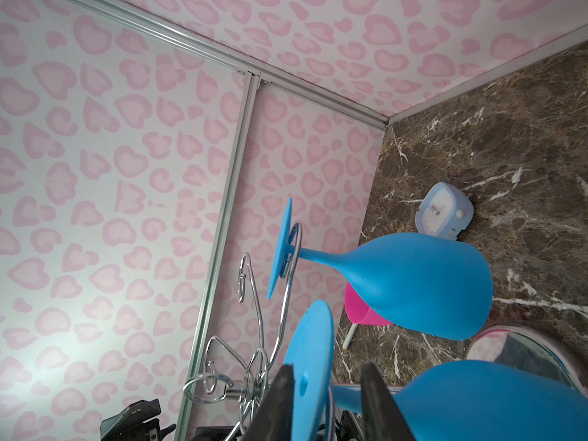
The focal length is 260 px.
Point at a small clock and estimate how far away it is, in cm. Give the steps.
Position in the image: (443, 216)
Edge pixels: (421, 201), (468, 225)
Size in pixels = sqrt((468 - 421)**2 + (225 - 201)**2) = 53 px
Physical size ~ 9.6 cm
Distance = focal length * physical size / size in pixels = 260 * 9.6 / 53 = 47.1 cm
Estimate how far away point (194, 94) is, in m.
0.652
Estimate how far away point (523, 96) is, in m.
0.381
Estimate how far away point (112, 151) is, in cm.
62.1
